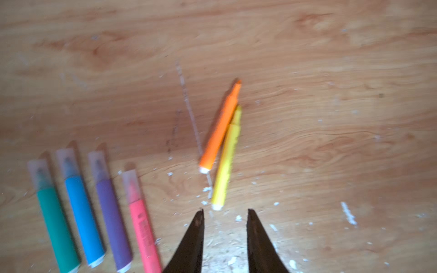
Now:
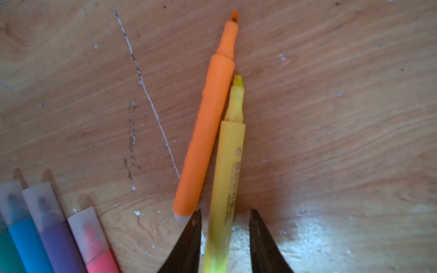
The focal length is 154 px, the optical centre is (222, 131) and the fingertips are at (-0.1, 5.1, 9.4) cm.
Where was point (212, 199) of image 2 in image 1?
[222, 161]
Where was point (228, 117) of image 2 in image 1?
[233, 122]
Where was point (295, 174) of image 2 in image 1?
[260, 153]
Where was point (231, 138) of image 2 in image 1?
[234, 132]
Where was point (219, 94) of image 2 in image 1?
[230, 112]
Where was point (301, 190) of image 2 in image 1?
[262, 161]
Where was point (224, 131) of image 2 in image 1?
[231, 128]
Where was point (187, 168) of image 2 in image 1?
[211, 144]
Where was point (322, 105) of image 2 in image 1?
[272, 124]
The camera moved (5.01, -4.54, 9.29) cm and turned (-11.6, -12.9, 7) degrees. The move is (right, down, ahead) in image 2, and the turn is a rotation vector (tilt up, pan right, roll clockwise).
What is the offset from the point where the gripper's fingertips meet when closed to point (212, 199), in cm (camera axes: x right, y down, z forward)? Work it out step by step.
Same point in image 1: (222, 161)
Lens distortion: small
With the camera's turn undone = (222, 161) rotated by (11.6, 12.9, -7) degrees = (259, 127)
Parallax in y = 127 - 199 = -72 px
Pixels from centre = 127 - 131 = -4 px
Depth = (focal length * move down - pixels from centre * move ahead) / parallax = (154 * (-4.54) - (-4) * 9.29) / (-72) = (-699.16 - (-37.16)) / (-72) = -662 / (-72) = 9.2 cm
Right of the camera: about -0.6 cm
Down from the camera: about 3.8 cm
Offset = (right, down, depth) - fingertips = (-0.6, 3.8, 9.2) - (-0.1, 5.1, 9.4) = (-0.5, -1.3, -0.2) cm
Is that point where the fingertips would close? maybe
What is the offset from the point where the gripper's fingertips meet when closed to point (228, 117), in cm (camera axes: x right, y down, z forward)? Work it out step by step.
Same point in image 1: (233, 122)
Lens distortion: small
With the camera's turn undone = (233, 122) rotated by (11.6, 12.9, -7) degrees = (267, 85)
Parallax in x = 267 - 228 = 39 px
Pixels from centre = 267 - 222 = 45 px
Depth = (focal length * move right - pixels from centre * move ahead) / parallax = (154 * 5.01 - 45 * 9.29) / 39 = (771.54 - 418.05) / 39 = 353.49 / 39 = 9.1 cm
Right of the camera = (x - centre x) * depth / focal length = (228 - 222) * 9.1 / 154 = 0.4 cm
Down from the camera = (y - centre y) * depth / focal length = (117 - 131) * 9.1 / 154 = -0.8 cm
Offset = (right, down, depth) - fingertips = (0.4, -0.8, 9.1) - (-0.1, 5.1, 9.4) = (0.5, -5.9, -0.3) cm
Is that point where the fingertips would close? no
